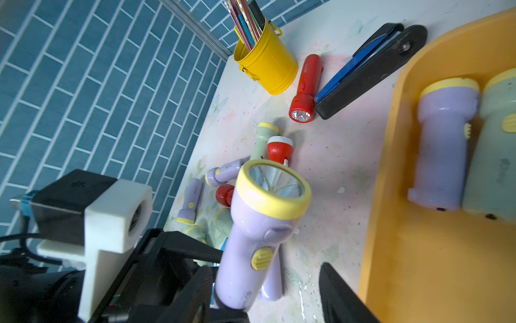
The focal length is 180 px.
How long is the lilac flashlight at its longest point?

5.0 inches

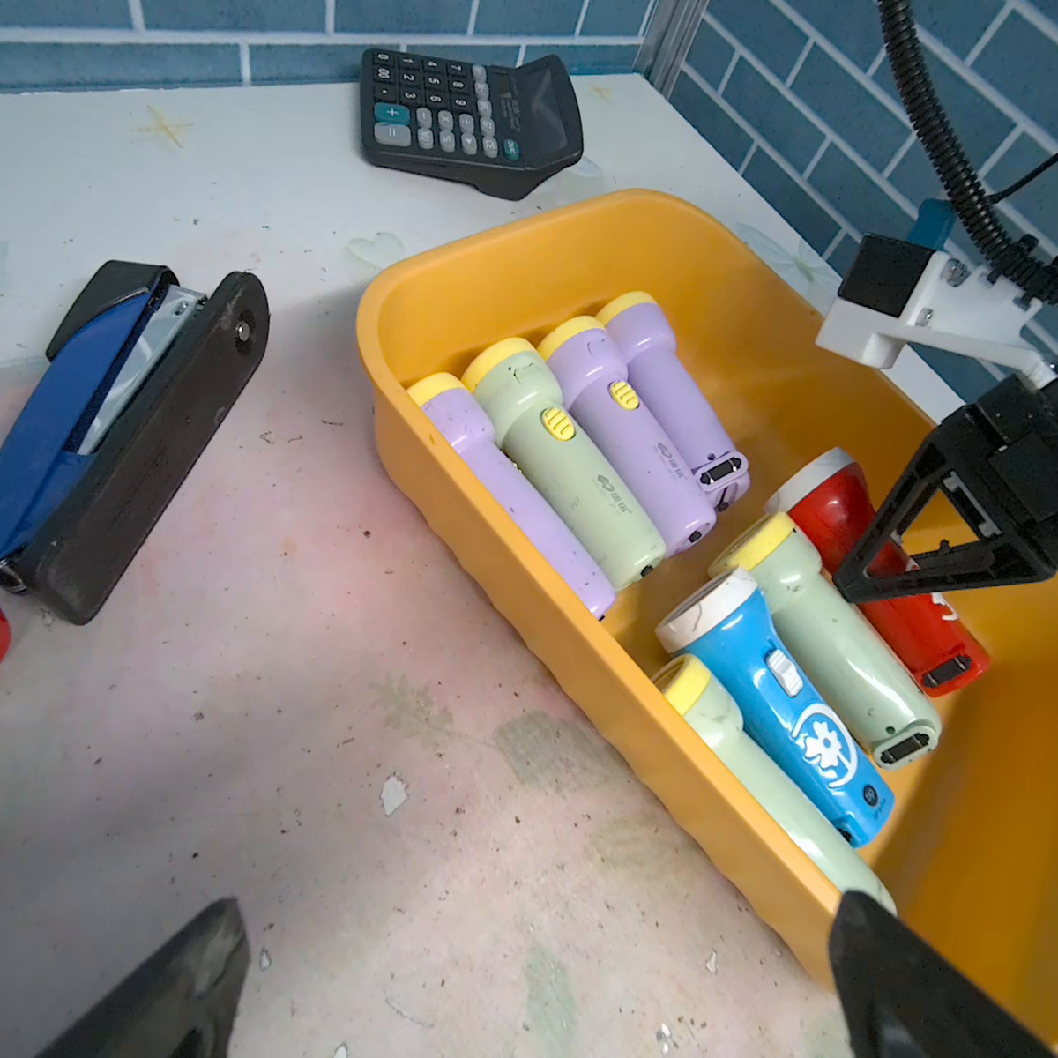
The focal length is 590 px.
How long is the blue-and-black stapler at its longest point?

5.4 inches

